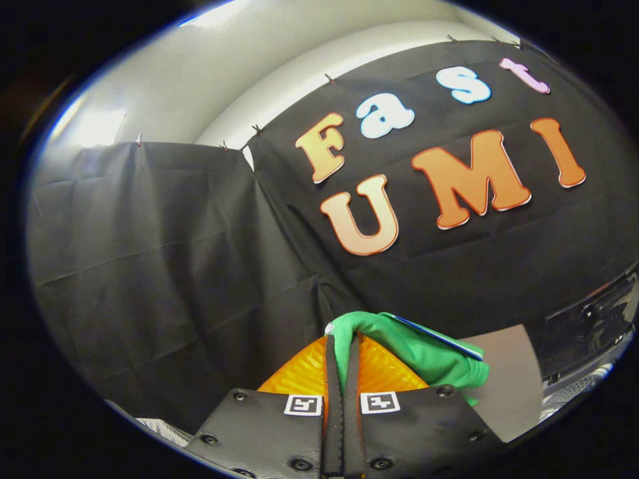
> How do the point at 514,247 and the point at 413,134 compare, which is closer to the camera? Use a full sentence.
In the comparison between the point at 514,247 and the point at 413,134, the closer to the camera is the point at 514,247.
> How do the black cloth wall at 176,253 and the point at 335,280 compare, which is closer to the camera? Use a full sentence.
In the comparison between the black cloth wall at 176,253 and the point at 335,280, the closer to the camera is the black cloth wall at 176,253.
> How do the point at 187,146 and the point at 248,136 compare, which is closer to the camera? Use a full sentence.
In the comparison between the point at 187,146 and the point at 248,136, the closer to the camera is the point at 187,146.
> If I'm looking through this camera, how far away is the point at 243,251? A rough figure will do. Use a full sentence.
The image puts the point at 243,251 at a depth of 98 centimeters.
